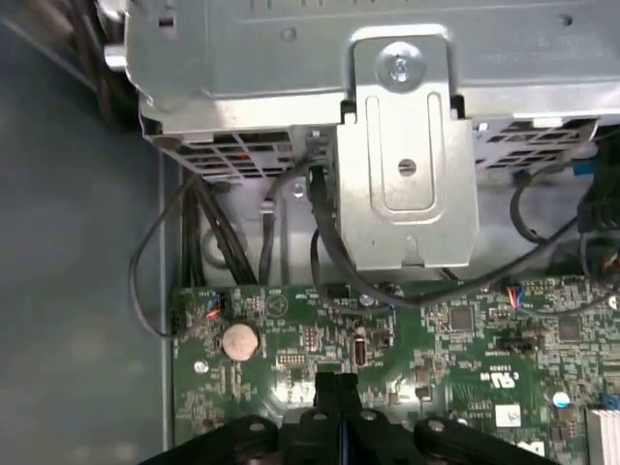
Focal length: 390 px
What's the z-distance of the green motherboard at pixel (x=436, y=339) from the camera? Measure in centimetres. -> Maybe 21.1 cm.
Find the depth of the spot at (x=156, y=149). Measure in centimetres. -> Looks like 21.1 cm.
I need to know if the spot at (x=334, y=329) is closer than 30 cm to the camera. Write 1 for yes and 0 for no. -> 1
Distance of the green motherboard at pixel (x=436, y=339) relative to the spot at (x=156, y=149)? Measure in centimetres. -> Around 18.7 cm.
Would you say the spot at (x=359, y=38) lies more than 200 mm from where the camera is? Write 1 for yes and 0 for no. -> 0
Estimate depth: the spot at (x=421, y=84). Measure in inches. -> About 5.4 in from the camera.
